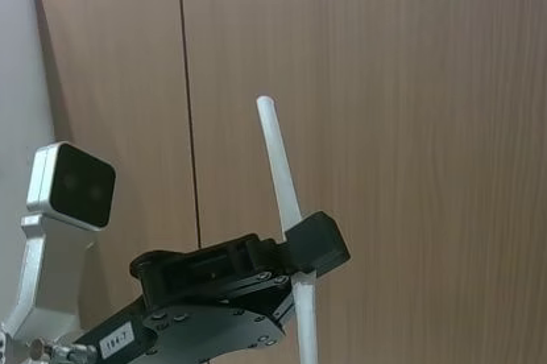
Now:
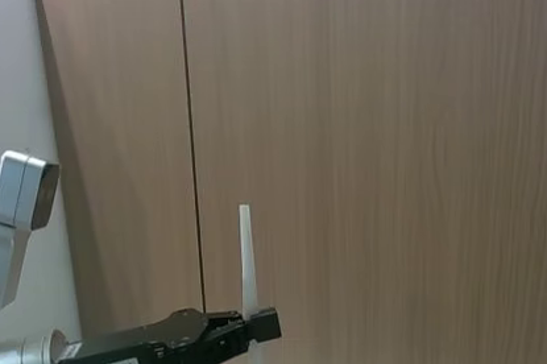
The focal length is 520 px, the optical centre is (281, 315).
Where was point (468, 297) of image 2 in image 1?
[468, 298]
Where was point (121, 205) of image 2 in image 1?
[122, 206]
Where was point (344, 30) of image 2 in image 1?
[344, 32]
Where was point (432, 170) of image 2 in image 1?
[432, 172]
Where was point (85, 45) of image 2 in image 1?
[84, 47]
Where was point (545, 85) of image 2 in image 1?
[544, 87]
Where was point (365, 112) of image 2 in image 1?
[365, 114]
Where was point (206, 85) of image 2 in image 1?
[206, 86]
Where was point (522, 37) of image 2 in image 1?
[521, 39]
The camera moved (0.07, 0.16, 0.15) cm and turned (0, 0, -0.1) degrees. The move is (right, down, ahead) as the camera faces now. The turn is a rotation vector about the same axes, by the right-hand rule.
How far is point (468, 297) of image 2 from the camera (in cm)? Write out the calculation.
Match in image 1: (468, 298)
Lens distortion: small
Without the rotation = (468, 298) rotated by (0, 0, 0.1) degrees = (468, 298)
Shift in y = 298 - 297 = 1 px, too small to triangulate
Estimated depth ≈ 47.5 cm
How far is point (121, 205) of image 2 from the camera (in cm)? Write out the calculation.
Match in image 1: (122, 206)
Lens distortion: small
Without the rotation = (122, 206) rotated by (0, 0, 0.1) degrees = (122, 206)
Shift in x = 122 - 121 = 1 px, too small to triangulate
Estimated depth ≈ 79.4 cm
